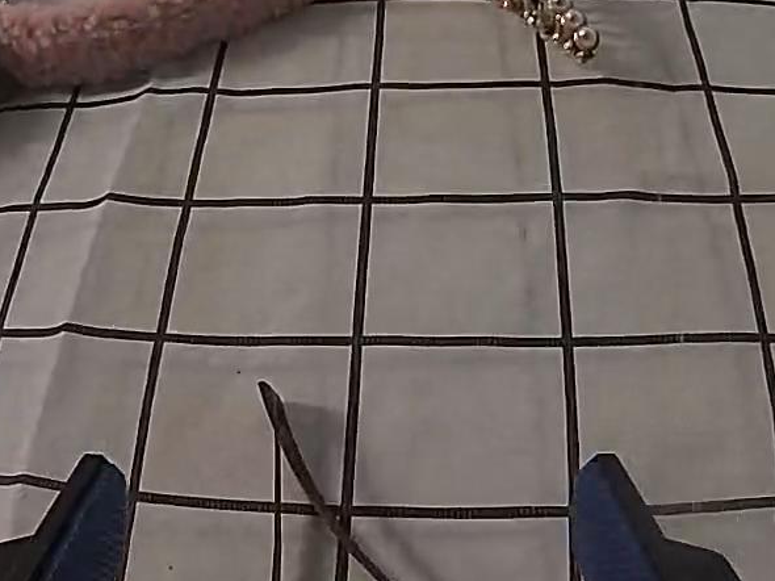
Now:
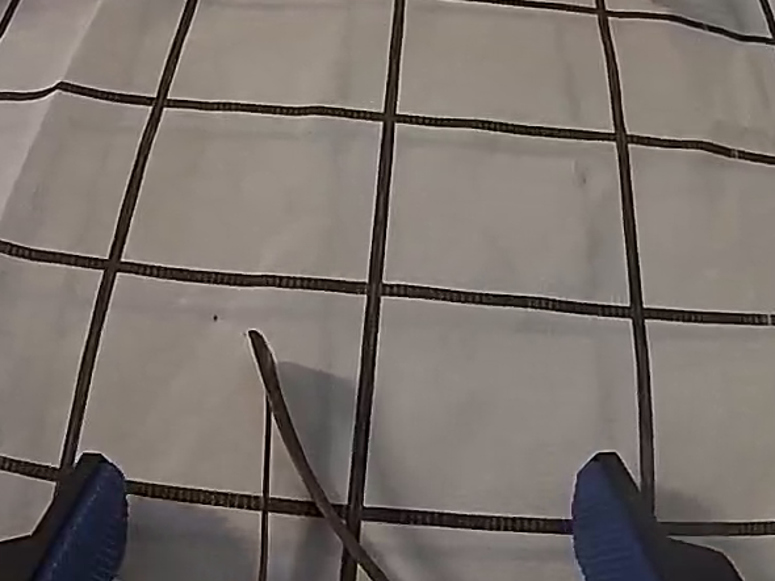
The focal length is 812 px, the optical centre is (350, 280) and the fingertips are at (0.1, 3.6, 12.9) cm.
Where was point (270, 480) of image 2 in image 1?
[280, 490]
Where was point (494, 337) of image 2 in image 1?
[451, 370]
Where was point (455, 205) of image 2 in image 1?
[420, 268]
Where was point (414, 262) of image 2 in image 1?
[388, 317]
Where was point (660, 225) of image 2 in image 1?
[589, 267]
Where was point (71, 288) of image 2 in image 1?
[129, 356]
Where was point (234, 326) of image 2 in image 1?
[251, 378]
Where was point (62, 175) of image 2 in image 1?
[116, 268]
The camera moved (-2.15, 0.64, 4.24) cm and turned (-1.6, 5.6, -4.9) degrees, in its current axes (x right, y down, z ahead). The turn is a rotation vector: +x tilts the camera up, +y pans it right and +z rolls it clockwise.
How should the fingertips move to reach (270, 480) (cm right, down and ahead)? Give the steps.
In image 1: (280, 490)
Lens distortion: small
Corrected for the turn = (280, 490) rotated by (1.6, -5.6, 4.9) degrees = (183, 459)
Shift in x = 183 - 270 = -87 px
Pixels from centre = 183 - 350 = -167 px
Depth = (focal length · move right - pixels from centre · move ahead) / shift = (812 · (-2.15) - (-167) · 4.24) / (-87) = (-1745.8 - (-708.08)) / (-87) = -1037.72 / (-87) = 11.9 cm
Right of the camera = (x - centre x) · depth / focal length = (270 - 350) · 11.9 / 812 = -1.2 cm
Down from the camera = (y - centre y) · depth / focal length = (480 - 280) · 11.9 / 812 = 2.9 cm
Offset = (right, down, depth) - fingertips = (-1.2, 2.9, 11.9) - (0.1, 3.6, 12.9) = (-1.3, -0.7, -1.0) cm
Would the fingertips close on that exact spot? yes
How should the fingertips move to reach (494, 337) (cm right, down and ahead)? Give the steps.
In image 1: (451, 370)
Lens distortion: small
Corrected for the turn = (451, 370) rotated by (1.6, -5.6, 4.9) degrees = (364, 351)
Shift in x = 364 - 494 = -130 px
Pixels from centre = 364 - 350 = 14 px
Depth = (focal length · move right - pixels from centre · move ahead) / shift = (812 · (-2.15) - 14 · 4.24) / (-130) = (-1745.8 - 59.36) / (-130) = -1805.16 / (-130) = 13.9 cm
Right of the camera = (x - centre x) · depth / focal length = (494 - 350) · 13.9 / 812 = 2.5 cm
Down from the camera = (y - centre y) · depth / focal length = (337 - 280) · 13.9 / 812 = 1.0 cm
Offset = (right, down, depth) - fingertips = (2.5, 1.0, 13.9) - (0.1, 3.6, 12.9) = (2.4, -2.6, 1.0) cm
Would the fingertips close on that exact spot? no
